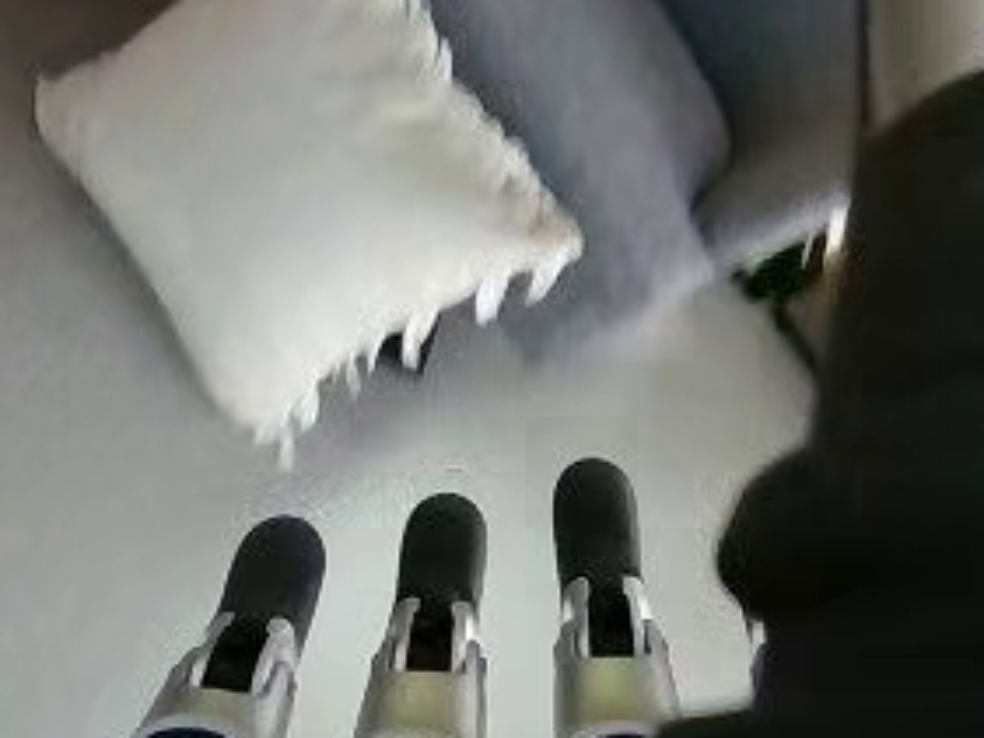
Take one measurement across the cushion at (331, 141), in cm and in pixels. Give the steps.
Real size ≈ 33.9 cm
Opposite edges: (134, 256), (449, 73)
Size in the image = sqrt((449 - 134)^2 + (256 - 73)^2) = 364 px
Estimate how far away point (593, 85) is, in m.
1.04
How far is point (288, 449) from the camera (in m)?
1.06
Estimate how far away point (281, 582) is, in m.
0.14
